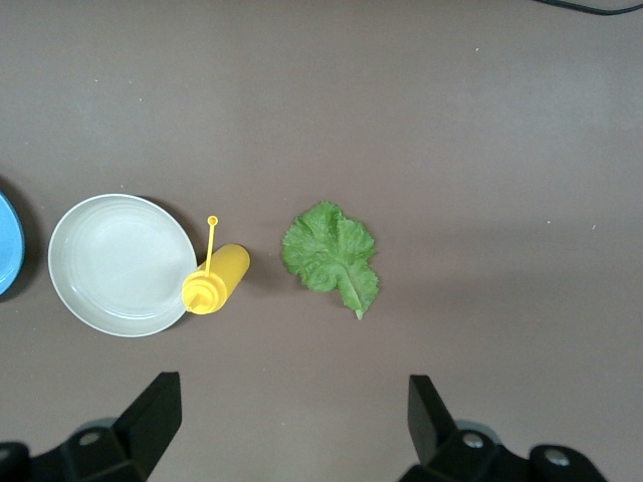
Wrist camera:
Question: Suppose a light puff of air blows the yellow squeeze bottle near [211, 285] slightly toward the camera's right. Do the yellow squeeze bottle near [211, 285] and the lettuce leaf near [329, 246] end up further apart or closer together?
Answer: closer together

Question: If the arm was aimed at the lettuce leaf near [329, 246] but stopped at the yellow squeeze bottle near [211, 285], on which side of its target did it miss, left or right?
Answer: left

